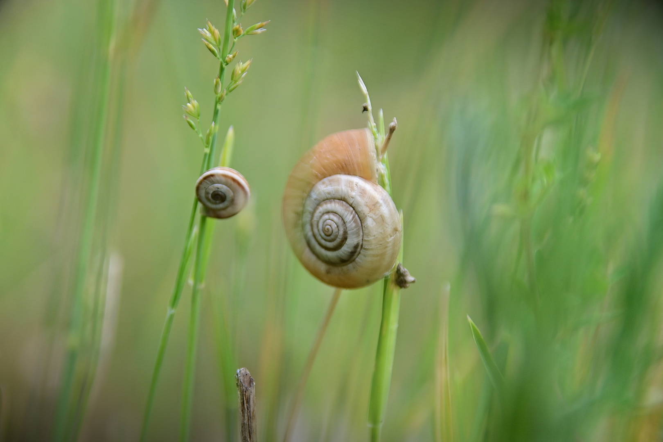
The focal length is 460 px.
Input: Find the true width of the large snail shell at (341, 212). No need to be exact.
Output: 14 mm
Input: Find the depth of the large snail shell at (341, 212). No need to be exact.
Output: 56 mm
